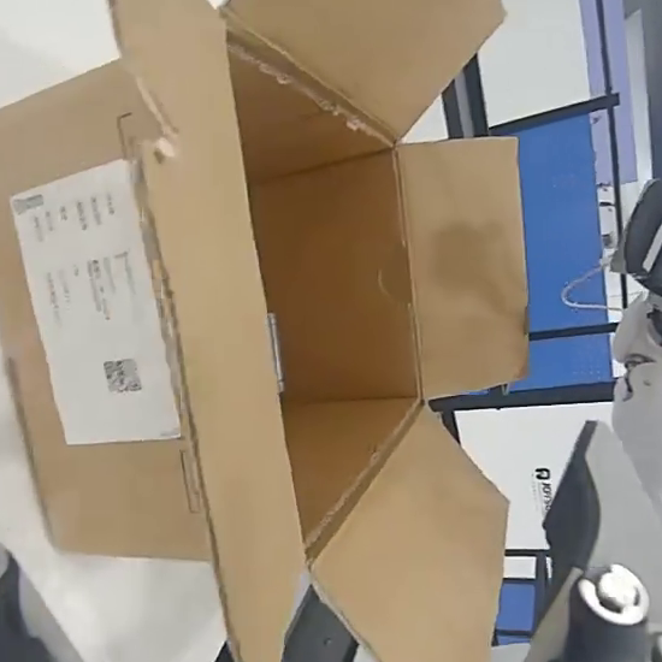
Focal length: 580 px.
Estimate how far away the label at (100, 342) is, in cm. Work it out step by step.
Physical span ≈ 12.5 cm
Edges: (69, 177), (120, 441)
Span in the image = √((120 - 69)² + (441 - 177)²) = 269 px
Depth = focal length · physical span / span in the image = 580 · 12.5 / 269 = 27.0 cm
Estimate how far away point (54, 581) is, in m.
0.321
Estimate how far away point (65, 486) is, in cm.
30.7
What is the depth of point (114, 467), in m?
0.288
